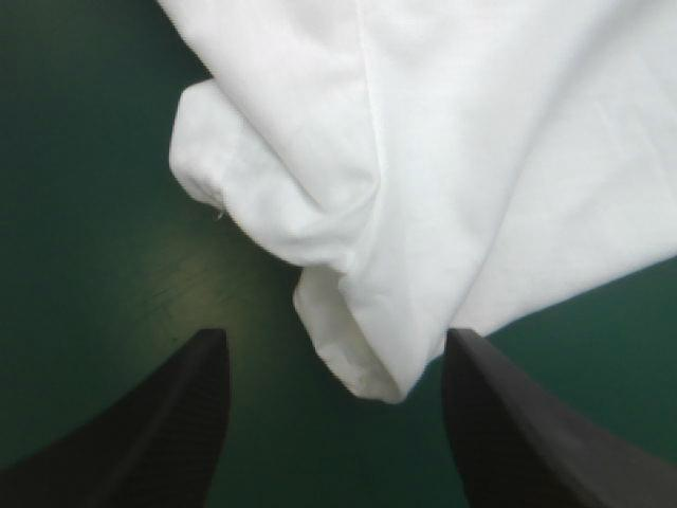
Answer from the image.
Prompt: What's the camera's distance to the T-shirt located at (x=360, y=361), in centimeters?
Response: About 17.7 centimeters.

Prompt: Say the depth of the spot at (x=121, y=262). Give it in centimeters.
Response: About 19.5 centimeters.

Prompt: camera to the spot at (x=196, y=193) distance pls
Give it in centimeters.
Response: About 16.4 centimeters.

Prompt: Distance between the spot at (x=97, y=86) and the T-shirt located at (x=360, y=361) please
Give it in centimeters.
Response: About 13.5 centimeters.

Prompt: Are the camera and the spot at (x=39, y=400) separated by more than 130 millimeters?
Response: Yep.

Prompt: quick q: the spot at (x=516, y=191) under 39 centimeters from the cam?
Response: Yep.

